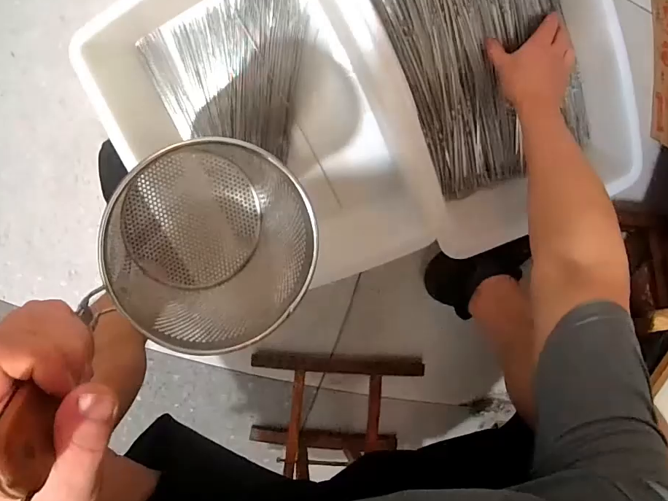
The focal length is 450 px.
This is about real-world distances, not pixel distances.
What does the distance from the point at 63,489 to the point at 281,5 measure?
0.554 m

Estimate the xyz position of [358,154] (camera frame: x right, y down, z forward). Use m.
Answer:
(0.035, -0.130, 0.606)

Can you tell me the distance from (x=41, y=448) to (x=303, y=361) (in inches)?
26.54

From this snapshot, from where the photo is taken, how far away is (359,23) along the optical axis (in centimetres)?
41.9

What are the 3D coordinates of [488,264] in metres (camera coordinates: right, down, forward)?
(0.221, 0.024, 0.617)

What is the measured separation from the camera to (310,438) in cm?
85.7

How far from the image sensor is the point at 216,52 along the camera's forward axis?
21.20 inches

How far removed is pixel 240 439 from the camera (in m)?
0.910

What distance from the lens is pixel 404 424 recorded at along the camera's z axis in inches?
36.00

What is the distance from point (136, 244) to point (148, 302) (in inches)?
2.41

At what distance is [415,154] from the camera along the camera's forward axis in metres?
0.501

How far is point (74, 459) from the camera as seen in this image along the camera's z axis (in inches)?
5.33

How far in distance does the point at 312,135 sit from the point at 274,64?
4.24 inches

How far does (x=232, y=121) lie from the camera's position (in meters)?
0.581

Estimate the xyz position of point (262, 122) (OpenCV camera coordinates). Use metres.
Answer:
(-0.094, -0.173, 0.582)

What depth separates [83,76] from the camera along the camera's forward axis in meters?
0.431
